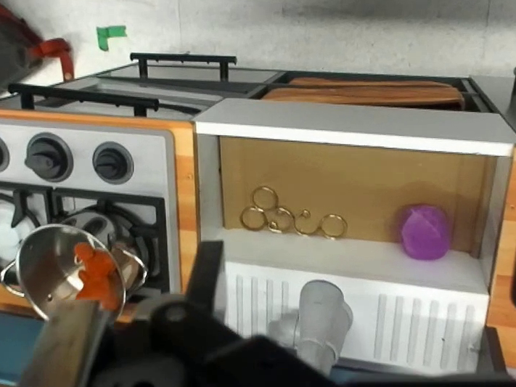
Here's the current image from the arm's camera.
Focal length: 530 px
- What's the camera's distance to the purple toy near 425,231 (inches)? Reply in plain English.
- Measured from the camera, the purple toy near 425,231 is 24.4 in away.
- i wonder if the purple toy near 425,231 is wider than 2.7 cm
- yes
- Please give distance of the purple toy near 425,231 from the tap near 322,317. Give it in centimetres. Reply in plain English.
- The segment joining the purple toy near 425,231 and the tap near 322,317 has a length of 16.4 cm.
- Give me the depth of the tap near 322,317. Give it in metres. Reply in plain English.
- The tap near 322,317 is at a depth of 0.558 m.
